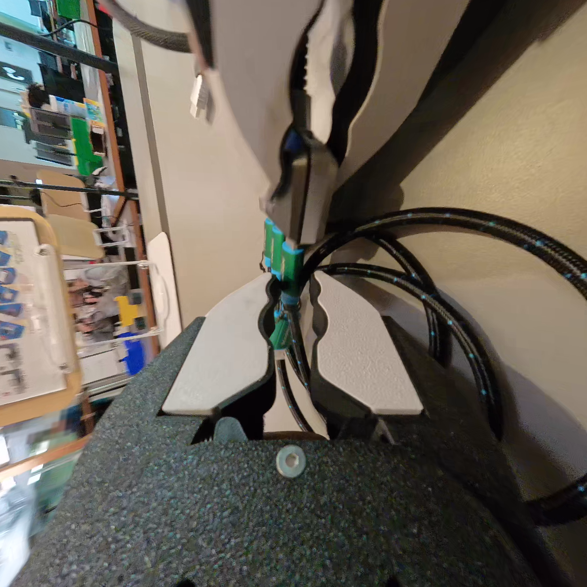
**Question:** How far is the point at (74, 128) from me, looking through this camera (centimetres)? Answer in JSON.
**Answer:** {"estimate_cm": 163.4}

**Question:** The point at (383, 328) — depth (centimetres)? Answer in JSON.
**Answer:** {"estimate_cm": 8.9}

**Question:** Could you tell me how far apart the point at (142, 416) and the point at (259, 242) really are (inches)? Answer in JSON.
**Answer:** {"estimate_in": 6.8}

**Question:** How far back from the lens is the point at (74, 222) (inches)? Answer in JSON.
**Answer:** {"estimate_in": 59.0}

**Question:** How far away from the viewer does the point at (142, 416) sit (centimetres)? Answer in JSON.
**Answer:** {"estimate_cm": 6.2}

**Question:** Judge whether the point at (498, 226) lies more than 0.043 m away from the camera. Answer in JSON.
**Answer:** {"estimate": true}

